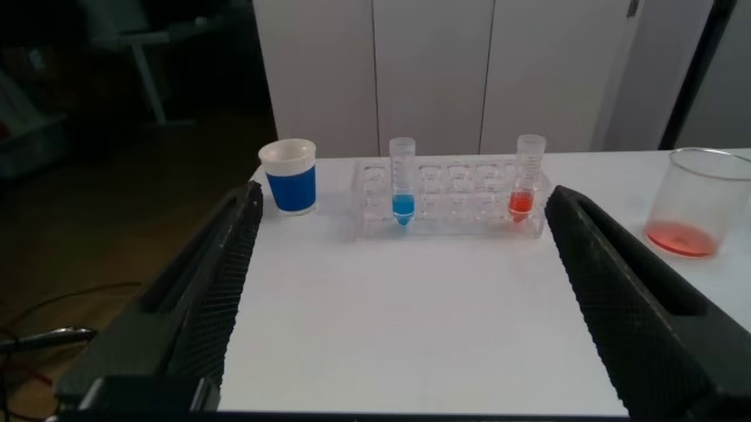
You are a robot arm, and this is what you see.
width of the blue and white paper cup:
2.5 in
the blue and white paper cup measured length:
4.3 in
